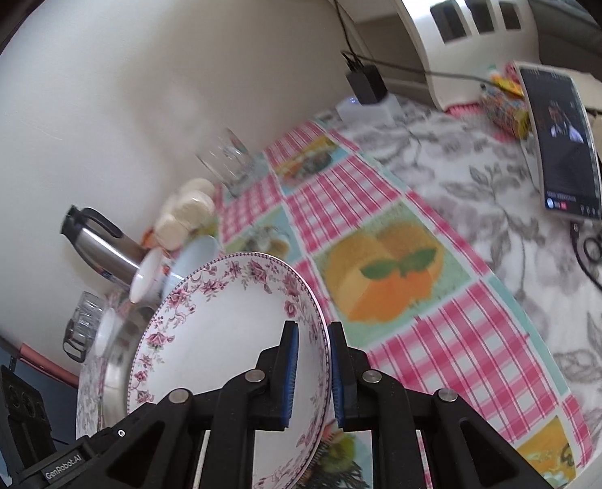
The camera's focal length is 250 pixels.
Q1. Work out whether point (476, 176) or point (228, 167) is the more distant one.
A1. In this photo, of point (476, 176) and point (228, 167), the more distant one is point (228, 167).

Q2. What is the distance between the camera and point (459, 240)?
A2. In camera coordinates, point (459, 240) has a depth of 18.7 cm.

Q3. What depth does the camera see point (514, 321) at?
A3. Looking through the camera, point (514, 321) is about 12.3 cm away.

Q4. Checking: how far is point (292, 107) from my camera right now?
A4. The distance from the camera to point (292, 107) is 54.2 cm.

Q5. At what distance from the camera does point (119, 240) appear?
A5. The depth of point (119, 240) is 50.8 cm.

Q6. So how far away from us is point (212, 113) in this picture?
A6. Measured from the camera, point (212, 113) is 50.8 cm away.

